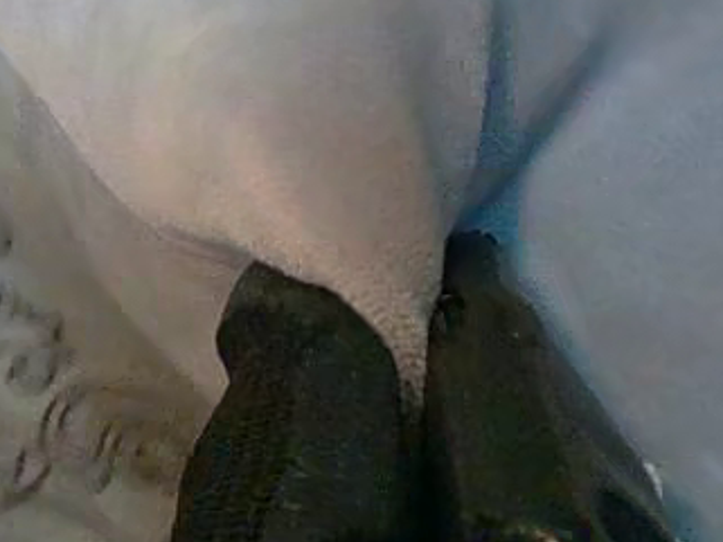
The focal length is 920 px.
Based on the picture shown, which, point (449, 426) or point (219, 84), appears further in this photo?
point (219, 84)

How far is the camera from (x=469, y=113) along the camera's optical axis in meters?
0.094

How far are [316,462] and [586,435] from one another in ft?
0.066

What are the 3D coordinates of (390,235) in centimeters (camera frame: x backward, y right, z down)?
(-8.0, 0.2, -0.3)

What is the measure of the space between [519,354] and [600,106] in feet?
0.154

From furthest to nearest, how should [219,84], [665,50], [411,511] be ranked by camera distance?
[665,50], [219,84], [411,511]

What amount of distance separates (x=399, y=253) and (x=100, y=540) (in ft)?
0.375

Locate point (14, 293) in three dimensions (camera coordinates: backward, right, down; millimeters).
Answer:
(-209, -80, 6)

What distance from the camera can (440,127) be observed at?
89 millimetres

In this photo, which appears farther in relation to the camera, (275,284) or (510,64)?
(510,64)

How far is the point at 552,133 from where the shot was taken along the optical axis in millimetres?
107

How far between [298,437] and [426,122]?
0.036m

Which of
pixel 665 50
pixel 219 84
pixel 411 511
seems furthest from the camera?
pixel 665 50

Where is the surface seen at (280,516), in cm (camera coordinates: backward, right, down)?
(-6.2, -0.5, 1.6)

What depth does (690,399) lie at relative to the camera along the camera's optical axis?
3.51 inches

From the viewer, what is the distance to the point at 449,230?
0.278 feet

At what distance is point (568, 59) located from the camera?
0.109m

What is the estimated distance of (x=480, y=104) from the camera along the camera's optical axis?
0.096 metres

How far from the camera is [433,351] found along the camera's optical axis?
0.075 meters

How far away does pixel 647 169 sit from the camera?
4.12 inches

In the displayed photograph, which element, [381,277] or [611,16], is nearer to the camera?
[381,277]

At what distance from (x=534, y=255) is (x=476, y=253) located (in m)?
0.021
